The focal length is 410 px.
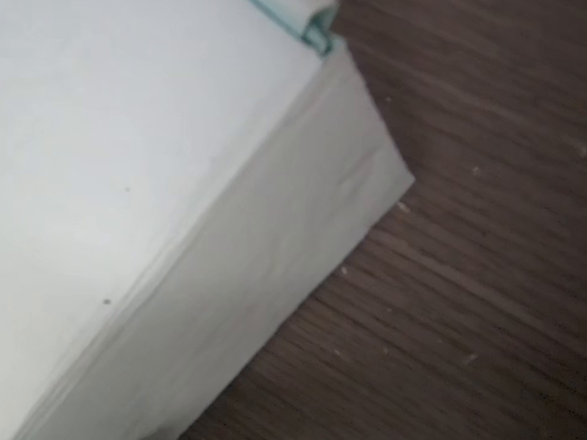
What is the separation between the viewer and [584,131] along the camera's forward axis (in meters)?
0.116

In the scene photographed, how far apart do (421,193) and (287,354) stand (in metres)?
0.049

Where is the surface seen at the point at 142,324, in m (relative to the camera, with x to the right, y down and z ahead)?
(-0.026, 0.017, 0.066)

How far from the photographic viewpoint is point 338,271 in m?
0.110

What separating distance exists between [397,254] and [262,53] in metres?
0.064

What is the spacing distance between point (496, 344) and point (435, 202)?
0.033 metres

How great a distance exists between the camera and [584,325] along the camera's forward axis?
0.378 feet

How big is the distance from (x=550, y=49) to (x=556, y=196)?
0.101 feet

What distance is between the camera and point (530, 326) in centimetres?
11.4

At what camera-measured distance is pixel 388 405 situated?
11.1 centimetres

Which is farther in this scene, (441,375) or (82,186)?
(441,375)

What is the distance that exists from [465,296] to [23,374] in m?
0.099

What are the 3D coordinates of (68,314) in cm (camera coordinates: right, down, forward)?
(-3.7, 1.5, 6.0)

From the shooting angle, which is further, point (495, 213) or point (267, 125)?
point (495, 213)

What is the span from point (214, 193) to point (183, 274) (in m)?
0.015

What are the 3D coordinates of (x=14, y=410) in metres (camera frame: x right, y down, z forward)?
(-0.048, 0.032, 0.060)

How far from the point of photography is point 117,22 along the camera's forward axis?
0.062m

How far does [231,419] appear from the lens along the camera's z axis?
106 mm

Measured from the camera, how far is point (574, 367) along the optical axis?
115 mm

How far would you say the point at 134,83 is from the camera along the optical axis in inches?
2.42

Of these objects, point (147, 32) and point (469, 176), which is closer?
point (147, 32)
